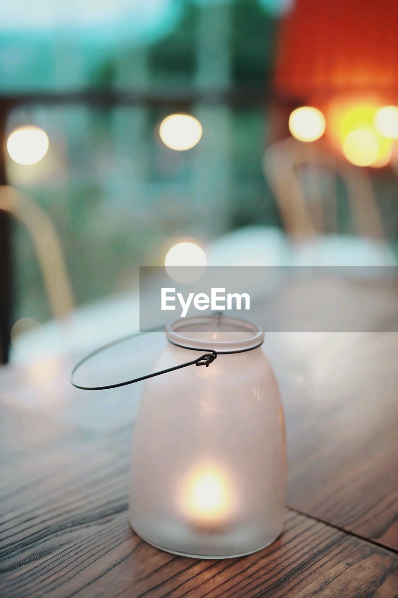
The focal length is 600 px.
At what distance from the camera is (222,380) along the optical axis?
40 centimetres

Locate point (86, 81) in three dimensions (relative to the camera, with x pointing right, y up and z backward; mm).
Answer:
(-491, 947, -2643)

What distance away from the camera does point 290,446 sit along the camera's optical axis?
586mm

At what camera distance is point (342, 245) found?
1.93m

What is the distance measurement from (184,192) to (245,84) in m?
0.79

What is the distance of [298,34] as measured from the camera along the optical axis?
359cm

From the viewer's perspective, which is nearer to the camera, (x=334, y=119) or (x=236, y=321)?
(x=236, y=321)

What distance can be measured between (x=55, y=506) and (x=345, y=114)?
3404 millimetres

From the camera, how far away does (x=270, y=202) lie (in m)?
2.96

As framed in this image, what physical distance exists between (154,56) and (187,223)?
82 centimetres

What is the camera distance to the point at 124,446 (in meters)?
0.57

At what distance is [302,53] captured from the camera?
363cm

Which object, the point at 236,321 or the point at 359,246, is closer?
the point at 236,321

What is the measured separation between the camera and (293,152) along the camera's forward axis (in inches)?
83.6

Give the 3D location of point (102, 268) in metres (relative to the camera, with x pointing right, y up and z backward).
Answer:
(-0.41, 0.13, -2.59)

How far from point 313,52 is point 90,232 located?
1.95 metres

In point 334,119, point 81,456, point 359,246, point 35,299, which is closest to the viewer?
point 81,456

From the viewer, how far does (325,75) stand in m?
3.64

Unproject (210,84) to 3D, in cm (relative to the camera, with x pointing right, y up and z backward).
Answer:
(6, 116, -328)

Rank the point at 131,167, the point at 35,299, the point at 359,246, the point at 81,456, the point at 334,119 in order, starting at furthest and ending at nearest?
the point at 334,119 → the point at 131,167 → the point at 35,299 → the point at 359,246 → the point at 81,456

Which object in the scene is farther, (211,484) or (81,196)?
(81,196)

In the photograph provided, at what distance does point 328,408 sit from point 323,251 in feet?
4.25

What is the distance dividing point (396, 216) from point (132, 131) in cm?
123
